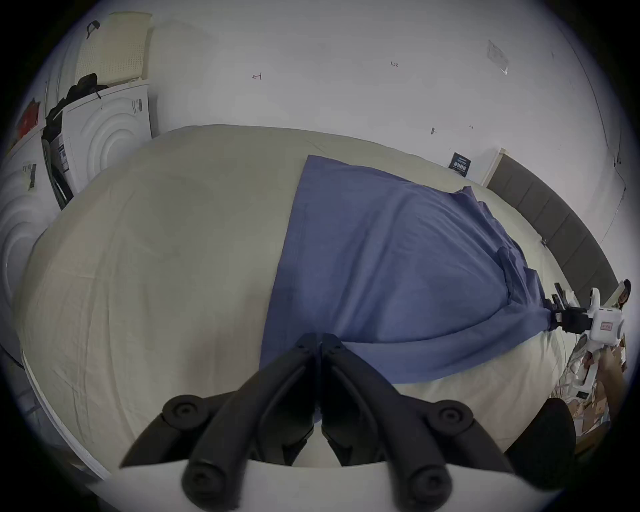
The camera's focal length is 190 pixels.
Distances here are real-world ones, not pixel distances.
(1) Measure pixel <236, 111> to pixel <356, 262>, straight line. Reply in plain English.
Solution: Pixel <236, 111> and pixel <356, 262> are 102.3 cm apart.
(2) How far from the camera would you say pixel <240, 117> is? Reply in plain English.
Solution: The depth of pixel <240, 117> is 74.9 cm.
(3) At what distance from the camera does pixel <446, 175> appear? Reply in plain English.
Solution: From the lens, pixel <446, 175> is about 71.9 cm away.
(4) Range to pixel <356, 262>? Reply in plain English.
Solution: Pixel <356, 262> lies at roughly 22.1 cm from the camera.
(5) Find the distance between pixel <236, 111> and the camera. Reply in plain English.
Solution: From the viewpoint of this photo, pixel <236, 111> is 72.2 cm away.
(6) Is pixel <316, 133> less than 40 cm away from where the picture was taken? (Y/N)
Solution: N.
